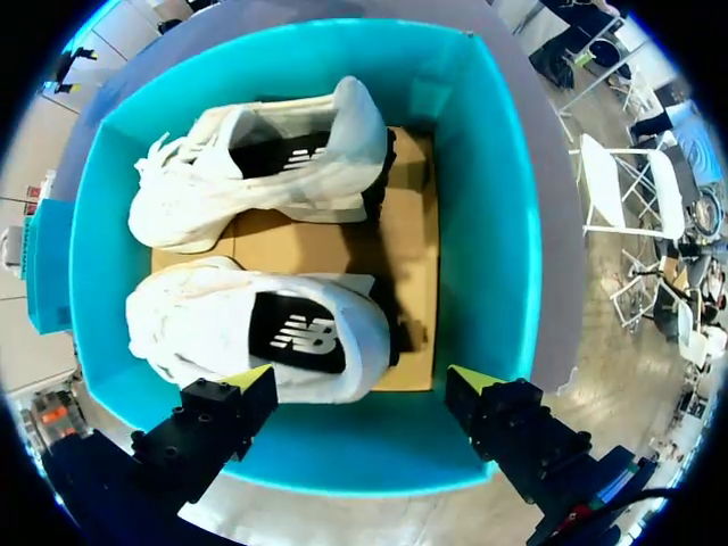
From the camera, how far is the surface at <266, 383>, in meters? 0.094 m
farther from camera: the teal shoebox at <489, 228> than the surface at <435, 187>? no
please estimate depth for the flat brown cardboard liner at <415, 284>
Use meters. 0.226 m
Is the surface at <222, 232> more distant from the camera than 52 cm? no
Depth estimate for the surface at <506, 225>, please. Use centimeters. 10.8 cm
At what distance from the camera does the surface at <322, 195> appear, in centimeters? 16.5 cm
